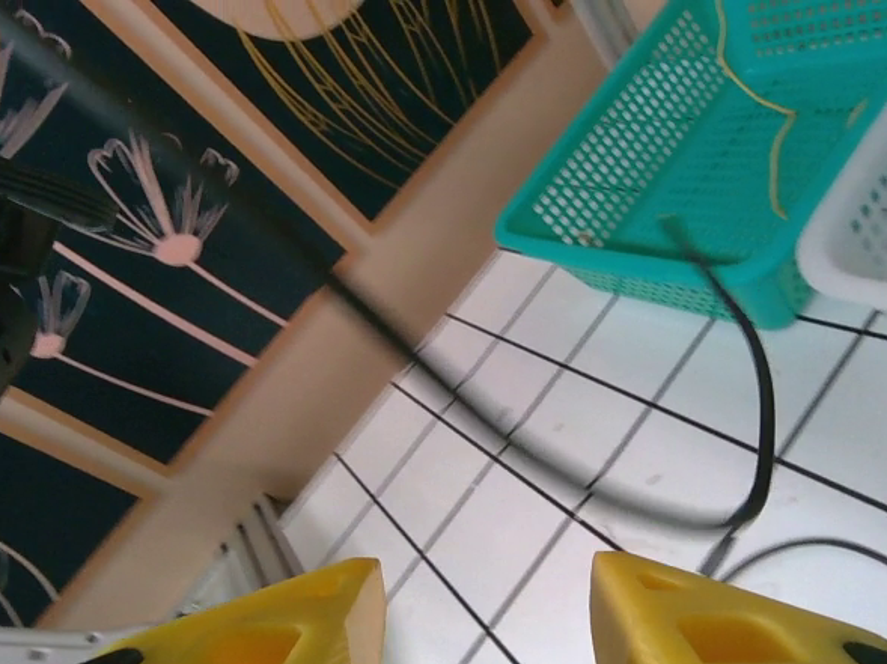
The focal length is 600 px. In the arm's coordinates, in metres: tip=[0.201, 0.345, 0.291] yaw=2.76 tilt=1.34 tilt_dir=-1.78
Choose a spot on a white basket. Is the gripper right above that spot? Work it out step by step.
White basket: at (868, 249)
Where the gripper would land: below the picture
Offset right in the picture: about 0.122 m
Offset up in the picture: about 0.229 m
Picture right, in the arm's axes = (cos(yaw), sin(yaw)) = (cos(2.76), sin(2.76)) = (-0.928, 0.372)
Picture up, in the arm's axes = (-sin(yaw), cos(yaw)) = (-0.372, -0.928)
Move = offset right * picture right + offset up * picture up = 0.122 * (-0.928, 0.372) + 0.229 * (-0.372, -0.928) = (-0.198, -0.167) m
Target = tip + move = (0.201, 0.345) + (-0.198, -0.167) = (0.003, 0.178) m
Length of the move = sqrt((-0.198)^2 + (-0.167)^2) = 0.259 m
Lined up (within 0.02 m)? 0.259 >= 0.02, so no
